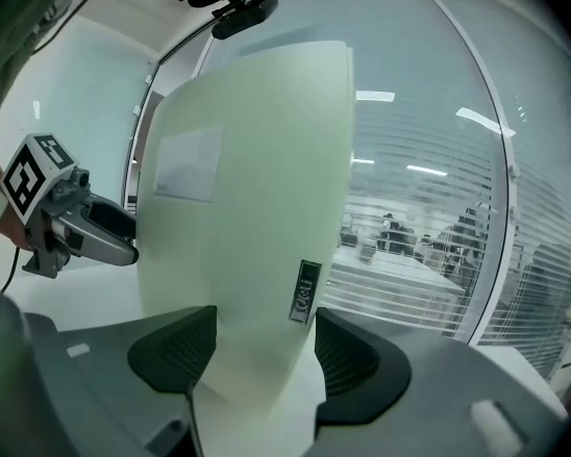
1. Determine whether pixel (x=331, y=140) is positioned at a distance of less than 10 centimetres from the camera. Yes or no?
yes
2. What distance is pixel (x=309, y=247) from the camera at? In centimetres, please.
approximately 8.2 centimetres
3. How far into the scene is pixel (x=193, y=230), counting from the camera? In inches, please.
approximately 4.0 inches
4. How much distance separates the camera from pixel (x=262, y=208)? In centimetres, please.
approximately 8.9 centimetres
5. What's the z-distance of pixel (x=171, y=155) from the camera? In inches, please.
approximately 4.3 inches
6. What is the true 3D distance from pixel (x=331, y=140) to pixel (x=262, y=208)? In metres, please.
approximately 0.053 metres
